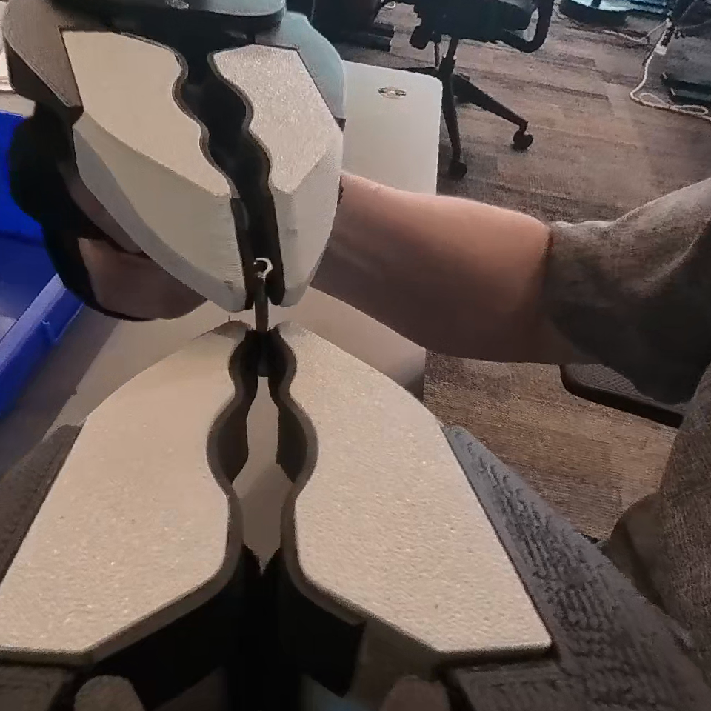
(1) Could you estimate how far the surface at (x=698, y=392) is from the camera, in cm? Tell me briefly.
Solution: The depth is 31.4 centimetres.
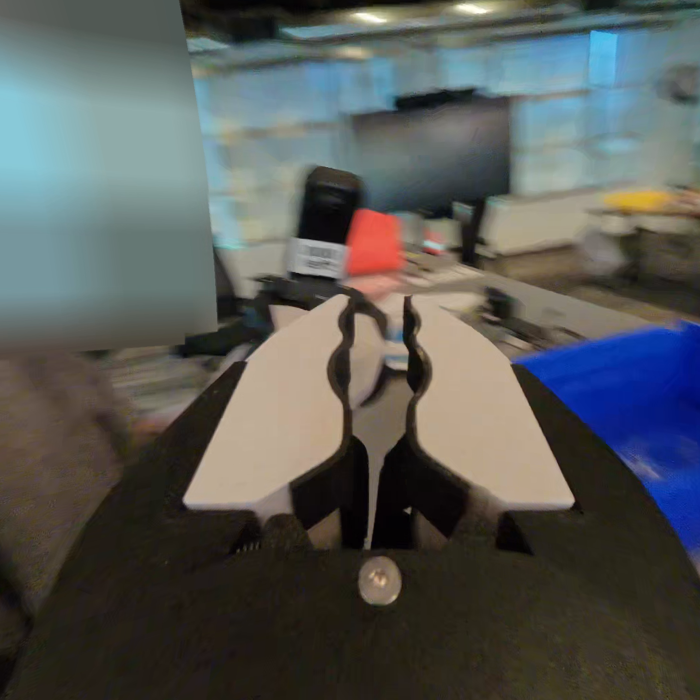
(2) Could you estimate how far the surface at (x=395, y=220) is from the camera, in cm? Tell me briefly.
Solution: The depth is 184.2 centimetres.
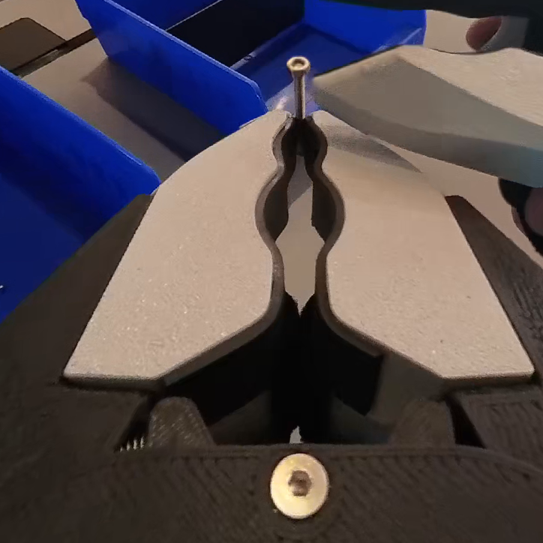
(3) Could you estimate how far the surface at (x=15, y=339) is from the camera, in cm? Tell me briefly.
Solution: The depth is 7.5 centimetres.
